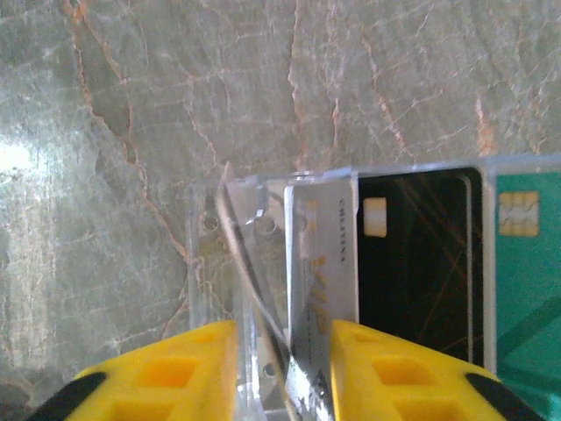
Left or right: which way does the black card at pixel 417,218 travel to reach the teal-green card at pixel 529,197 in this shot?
Right.
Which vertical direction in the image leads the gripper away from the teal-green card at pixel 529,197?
Down.
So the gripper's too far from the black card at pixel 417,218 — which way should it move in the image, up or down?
Up.
